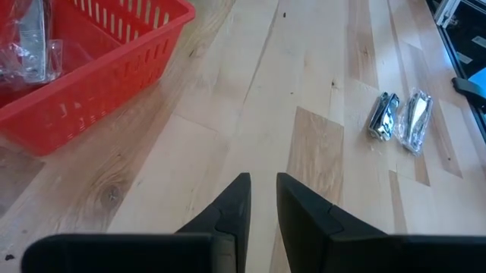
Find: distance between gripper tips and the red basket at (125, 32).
around 5.7in
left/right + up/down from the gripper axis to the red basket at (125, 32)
left by 3.7in, then up by 2.6in
